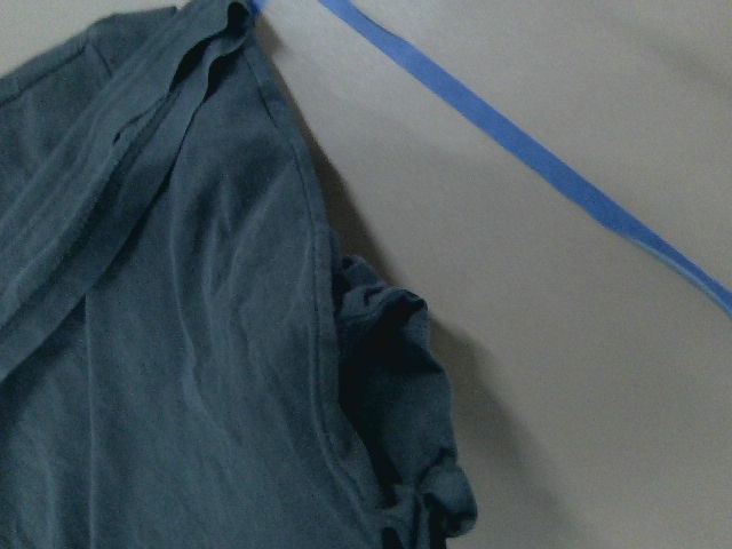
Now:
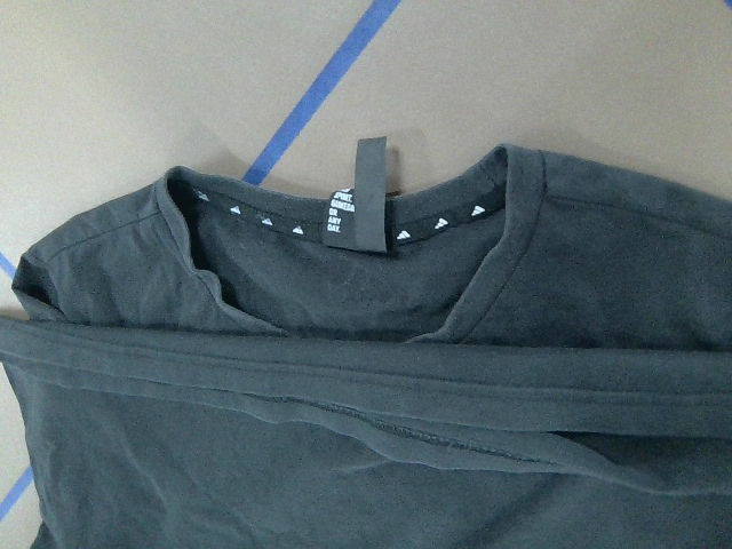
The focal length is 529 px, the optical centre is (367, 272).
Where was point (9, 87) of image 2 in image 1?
out of view
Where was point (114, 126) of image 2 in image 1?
out of view
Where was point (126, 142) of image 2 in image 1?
out of view
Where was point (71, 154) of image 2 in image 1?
out of view
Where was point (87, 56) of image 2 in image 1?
out of view
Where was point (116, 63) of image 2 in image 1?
out of view
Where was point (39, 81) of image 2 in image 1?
out of view
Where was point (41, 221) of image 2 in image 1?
out of view
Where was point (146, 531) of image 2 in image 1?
out of view
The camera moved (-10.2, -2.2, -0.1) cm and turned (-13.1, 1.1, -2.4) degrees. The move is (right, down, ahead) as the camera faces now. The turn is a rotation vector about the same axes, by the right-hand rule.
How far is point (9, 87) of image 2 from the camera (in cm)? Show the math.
Match in image 1: out of view, so can't triangulate
Depth ~ 32.2 cm
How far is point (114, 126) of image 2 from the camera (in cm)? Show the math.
Match in image 1: out of view, so can't triangulate
Depth ~ 30.2 cm
